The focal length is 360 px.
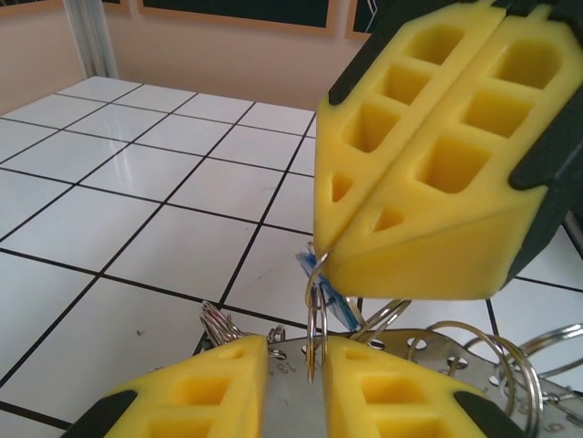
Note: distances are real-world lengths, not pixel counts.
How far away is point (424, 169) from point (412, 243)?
17mm

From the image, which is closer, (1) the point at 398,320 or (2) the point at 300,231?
(1) the point at 398,320

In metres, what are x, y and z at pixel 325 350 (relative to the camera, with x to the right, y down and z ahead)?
(0.008, 0.030, 0.084)

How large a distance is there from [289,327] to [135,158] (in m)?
0.286

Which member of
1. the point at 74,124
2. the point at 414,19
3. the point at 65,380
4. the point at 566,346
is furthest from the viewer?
the point at 74,124

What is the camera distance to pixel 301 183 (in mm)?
402

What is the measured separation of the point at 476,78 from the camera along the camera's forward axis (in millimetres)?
71

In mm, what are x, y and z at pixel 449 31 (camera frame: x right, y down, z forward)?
(35, -42, 78)

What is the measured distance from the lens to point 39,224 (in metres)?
0.320

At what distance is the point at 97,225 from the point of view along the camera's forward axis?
0.323 metres

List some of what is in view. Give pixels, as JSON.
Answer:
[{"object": "small wire ring", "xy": [311, 329]}]

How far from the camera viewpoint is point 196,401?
0.243ft

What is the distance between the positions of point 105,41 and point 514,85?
29.22 inches

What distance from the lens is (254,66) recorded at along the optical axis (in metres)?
0.605

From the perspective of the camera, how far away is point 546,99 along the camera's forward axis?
6.3 cm

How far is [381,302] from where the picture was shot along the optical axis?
0.278 meters

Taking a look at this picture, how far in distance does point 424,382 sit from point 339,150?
4.9 centimetres

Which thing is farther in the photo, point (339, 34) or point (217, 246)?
point (339, 34)
